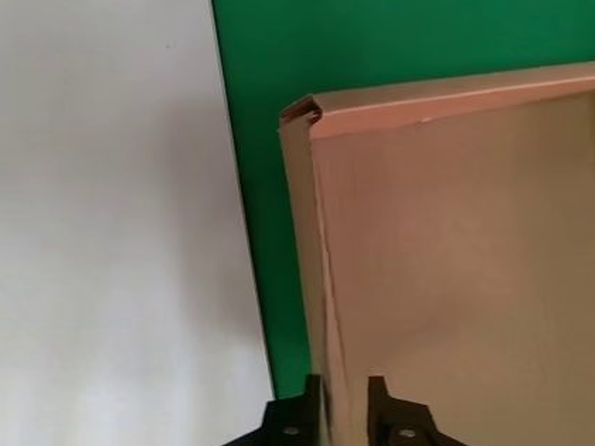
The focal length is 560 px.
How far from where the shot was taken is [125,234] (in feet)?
0.801

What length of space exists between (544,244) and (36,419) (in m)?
0.238

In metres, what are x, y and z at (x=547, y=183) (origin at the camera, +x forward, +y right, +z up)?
(0.250, 0.115, 0.018)

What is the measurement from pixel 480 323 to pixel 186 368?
0.434ft

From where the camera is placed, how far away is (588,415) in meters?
0.259

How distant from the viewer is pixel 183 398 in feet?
0.823

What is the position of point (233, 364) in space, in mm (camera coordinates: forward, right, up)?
(252, -28, -63)

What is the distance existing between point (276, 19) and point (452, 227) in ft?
0.398

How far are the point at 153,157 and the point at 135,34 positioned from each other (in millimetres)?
54

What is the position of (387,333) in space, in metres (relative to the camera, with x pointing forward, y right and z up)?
(0.243, 0.039, -0.048)

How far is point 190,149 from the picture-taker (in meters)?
0.244

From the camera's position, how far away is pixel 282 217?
0.816 ft

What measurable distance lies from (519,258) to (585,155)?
60 millimetres

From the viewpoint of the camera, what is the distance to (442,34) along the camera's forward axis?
0.818ft

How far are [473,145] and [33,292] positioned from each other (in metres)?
0.202

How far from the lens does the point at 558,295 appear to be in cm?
25.4

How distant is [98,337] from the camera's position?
0.807 feet

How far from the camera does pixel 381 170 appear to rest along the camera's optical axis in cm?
23.9
